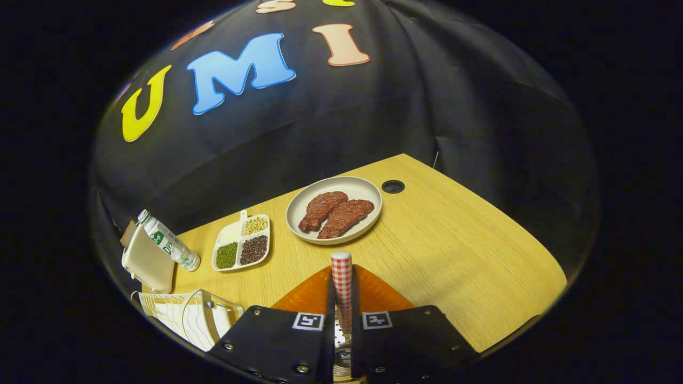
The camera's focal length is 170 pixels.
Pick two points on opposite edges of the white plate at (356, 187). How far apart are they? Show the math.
Actual span ≈ 19.3 cm
Edge pixels: (286, 222), (381, 199)
Span in pixels = √((381 - 286)² + (222 - 199)²) = 98 px
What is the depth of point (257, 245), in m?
0.295
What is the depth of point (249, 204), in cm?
55.8
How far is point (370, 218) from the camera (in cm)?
31.0
